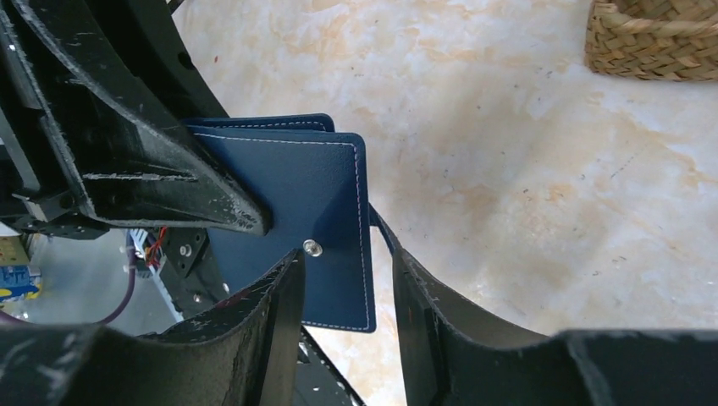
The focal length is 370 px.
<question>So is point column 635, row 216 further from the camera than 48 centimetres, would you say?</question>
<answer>No</answer>
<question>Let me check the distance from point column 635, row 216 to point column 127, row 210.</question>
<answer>Approx. 25.7 centimetres</answer>
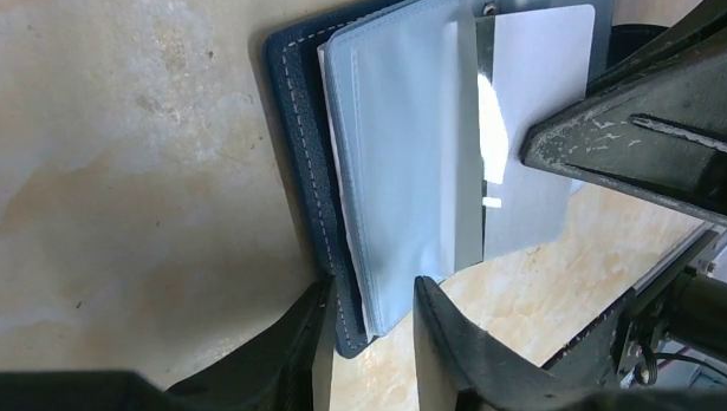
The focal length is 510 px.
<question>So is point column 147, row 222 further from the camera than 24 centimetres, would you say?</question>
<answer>No</answer>
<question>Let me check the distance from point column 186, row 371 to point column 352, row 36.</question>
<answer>Approx. 9.2 centimetres</answer>
